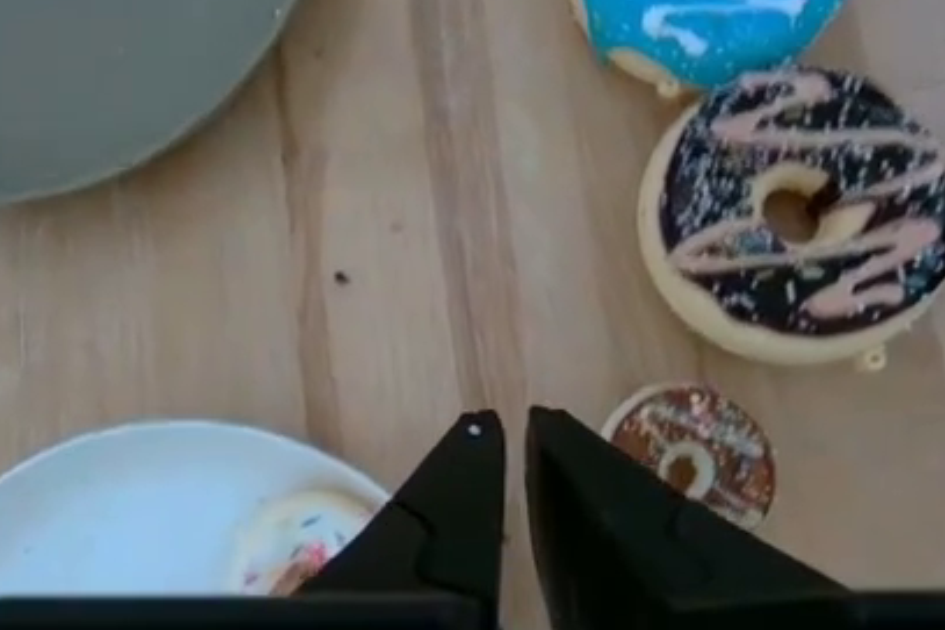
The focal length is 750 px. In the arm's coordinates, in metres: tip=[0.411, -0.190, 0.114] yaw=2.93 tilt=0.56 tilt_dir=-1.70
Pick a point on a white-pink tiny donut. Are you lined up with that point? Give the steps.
White-pink tiny donut: at (296, 540)
Where the gripper would land: (493, 443)
Error right in the image ~ -0.055 m
Error up in the image ~ -0.026 m
Image right, in the arm's axes = (cos(yaw), sin(yaw)) = (cos(2.93), sin(2.93)) = (-0.978, 0.210)
Image up, in the arm's axes = (-sin(yaw), cos(yaw)) = (-0.210, -0.978)
Move = error right * image right + error up * image up = -0.055 * (-0.978, 0.210) + (-0.026) * (-0.210, -0.978) = (0.059, 0.014) m
New position = tip + move = (0.411, -0.190) + (0.059, 0.014) = (0.470, -0.176) m
Distance to move = sqrt(0.059**2 + 0.014**2) = 0.061 m
Lined up (within 0.02 m)? 0.061 >= 0.02, so no
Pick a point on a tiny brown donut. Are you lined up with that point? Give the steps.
Tiny brown donut: at (688, 447)
Where the gripper would land: (493, 443)
Error right in the image ~ 0.052 m
Error up in the image ~ -0.002 m
Image right, in the arm's axes = (cos(yaw), sin(yaw)) = (cos(2.93), sin(2.93)) = (-0.978, 0.210)
Image up, in the arm's axes = (-sin(yaw), cos(yaw)) = (-0.210, -0.978)
Move = error right * image right + error up * image up = 0.052 * (-0.978, 0.210) + (-0.002) * (-0.210, -0.978) = (-0.050, 0.013) m
New position = tip + move = (0.411, -0.190) + (-0.050, 0.013) = (0.361, -0.177) m
Distance to move = sqrt((-0.050)**2 + 0.013**2) = 0.052 m
Lined up (within 0.02 m)? 0.052 >= 0.02, so no
